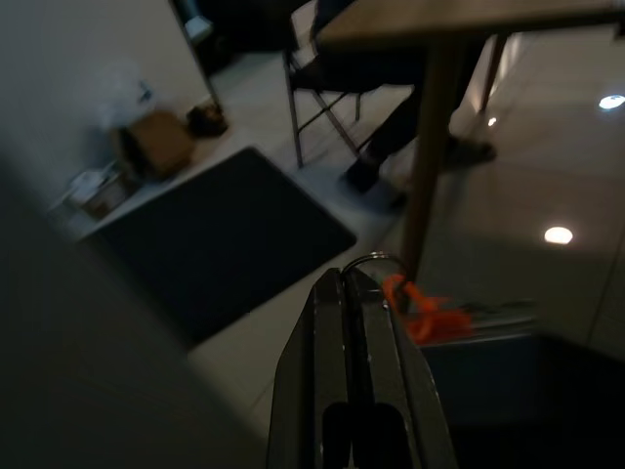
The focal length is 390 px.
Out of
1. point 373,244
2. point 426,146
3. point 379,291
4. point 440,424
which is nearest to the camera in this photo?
point 440,424

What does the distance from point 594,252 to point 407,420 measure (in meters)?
1.11

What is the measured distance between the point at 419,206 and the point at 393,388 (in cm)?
73.6

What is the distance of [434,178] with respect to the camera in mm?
734

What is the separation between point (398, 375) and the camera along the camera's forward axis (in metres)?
0.07

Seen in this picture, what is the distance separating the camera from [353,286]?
0.309 feet

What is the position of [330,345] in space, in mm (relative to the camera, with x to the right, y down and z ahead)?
(3, 21, 77)

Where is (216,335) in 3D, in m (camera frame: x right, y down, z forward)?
(-0.266, 0.264, 1.072)

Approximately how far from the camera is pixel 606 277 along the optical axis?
906mm

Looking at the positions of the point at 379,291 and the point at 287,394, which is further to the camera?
the point at 379,291

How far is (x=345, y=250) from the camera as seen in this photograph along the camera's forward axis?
115.9cm

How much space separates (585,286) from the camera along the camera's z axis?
0.91 m

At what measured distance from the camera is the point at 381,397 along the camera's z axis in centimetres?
6.8

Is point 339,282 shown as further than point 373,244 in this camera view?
No

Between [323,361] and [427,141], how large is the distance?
2.202ft

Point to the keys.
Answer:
(422,308)

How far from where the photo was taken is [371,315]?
0.08 metres

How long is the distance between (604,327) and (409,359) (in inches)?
38.35
